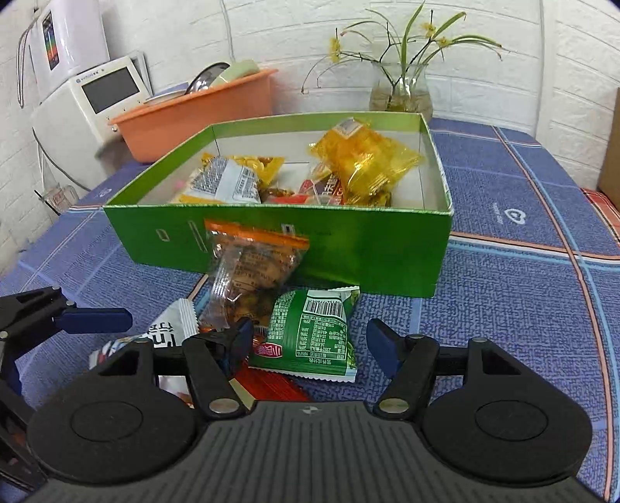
1. What's the distance to the white appliance at [93, 97] from the camera position? (Unit: inches) Digits only.
18.9
2. Checking: how far is the green packet at [314, 333] from the point at [511, 158]? (Unit: inches) Digits only.
16.1
3. I want to know how far the plant at [403, 89] is from the camera. (Unit: inches) Digits only.
15.7
4. closer one? the orange basin at [202, 112] / the green box at [372, 252]
green box
